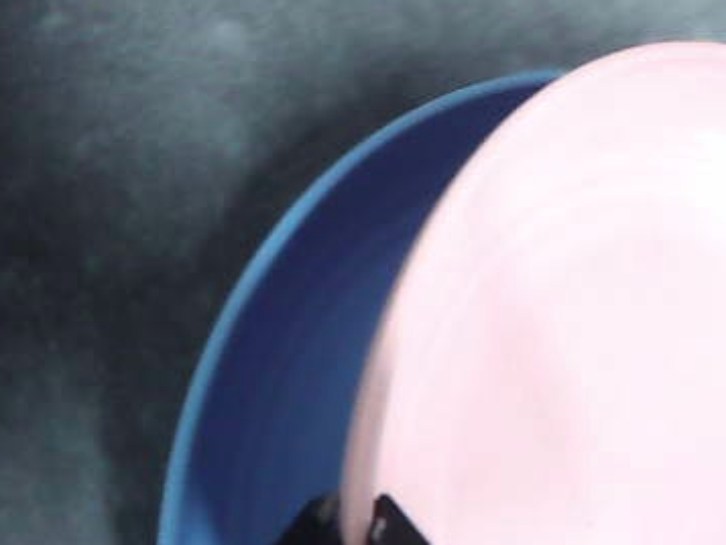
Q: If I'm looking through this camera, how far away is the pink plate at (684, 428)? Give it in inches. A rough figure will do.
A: roughly 7 inches
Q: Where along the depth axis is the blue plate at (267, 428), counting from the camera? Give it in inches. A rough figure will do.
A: roughly 7 inches
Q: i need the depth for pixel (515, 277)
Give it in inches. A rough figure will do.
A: roughly 6 inches
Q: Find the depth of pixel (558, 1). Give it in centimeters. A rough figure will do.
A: roughly 24 centimeters
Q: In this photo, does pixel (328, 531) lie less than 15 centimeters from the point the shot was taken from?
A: yes
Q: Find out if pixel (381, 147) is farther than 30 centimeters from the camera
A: no
